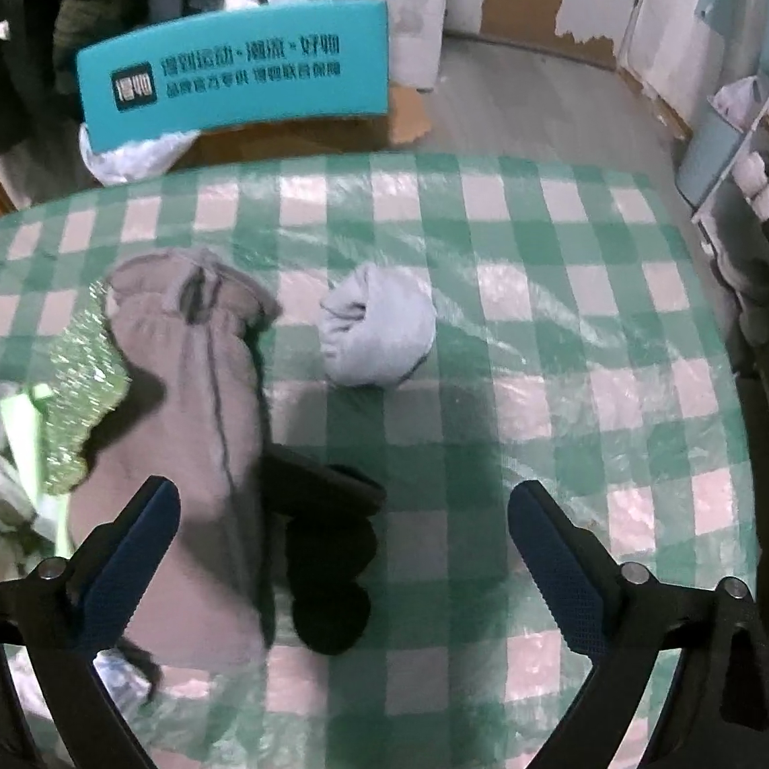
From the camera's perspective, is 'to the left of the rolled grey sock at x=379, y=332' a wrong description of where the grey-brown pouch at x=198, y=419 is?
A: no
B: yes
A
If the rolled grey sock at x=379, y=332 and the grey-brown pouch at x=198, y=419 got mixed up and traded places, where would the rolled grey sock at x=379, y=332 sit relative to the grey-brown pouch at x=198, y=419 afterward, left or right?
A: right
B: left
B
